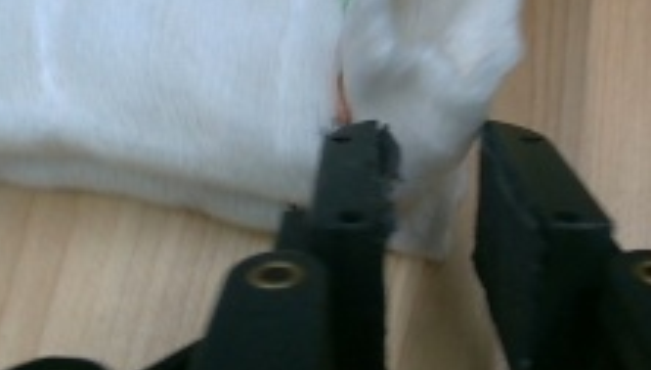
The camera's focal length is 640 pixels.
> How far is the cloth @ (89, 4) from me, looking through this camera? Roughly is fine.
Approximately 13 cm.
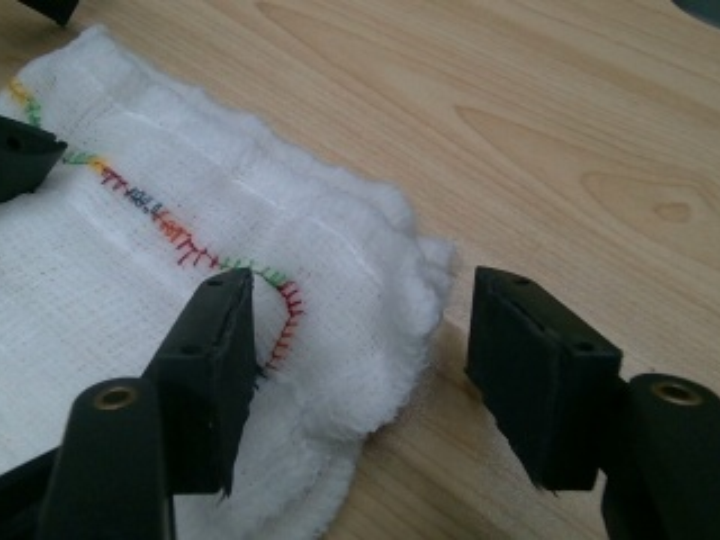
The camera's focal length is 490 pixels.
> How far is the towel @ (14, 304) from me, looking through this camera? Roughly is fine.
Approximately 9 cm.
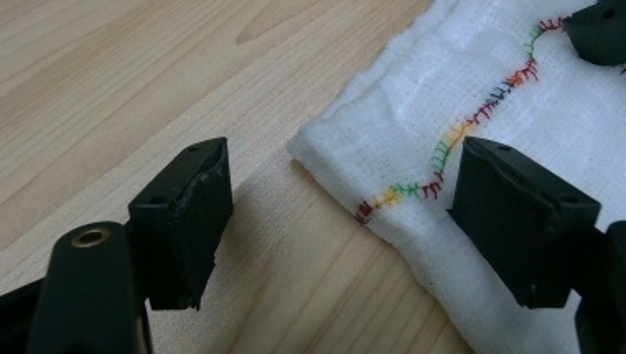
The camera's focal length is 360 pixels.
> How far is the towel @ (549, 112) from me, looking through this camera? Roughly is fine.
Approximately 10 cm.
